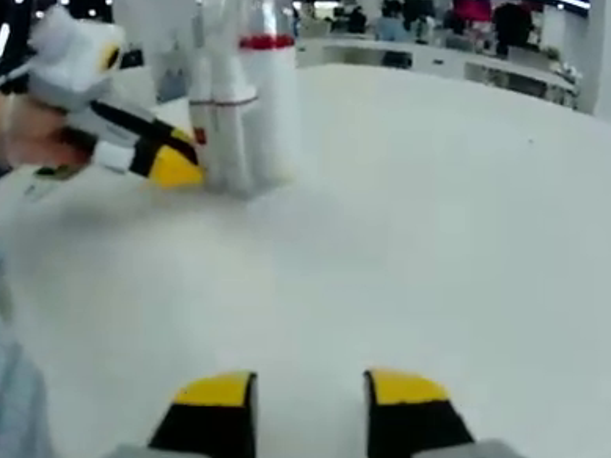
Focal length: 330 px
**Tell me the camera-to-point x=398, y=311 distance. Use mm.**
175 millimeters.

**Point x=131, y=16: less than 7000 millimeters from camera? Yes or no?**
Yes.

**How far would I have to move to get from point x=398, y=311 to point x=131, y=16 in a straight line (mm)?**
4681 millimeters.

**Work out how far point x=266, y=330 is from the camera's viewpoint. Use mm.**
169 millimeters.

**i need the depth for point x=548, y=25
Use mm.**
3199 millimeters.

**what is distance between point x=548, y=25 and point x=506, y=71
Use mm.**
3045 millimeters.

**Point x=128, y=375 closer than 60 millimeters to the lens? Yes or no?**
No.

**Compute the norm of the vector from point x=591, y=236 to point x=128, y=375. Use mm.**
371 millimeters.

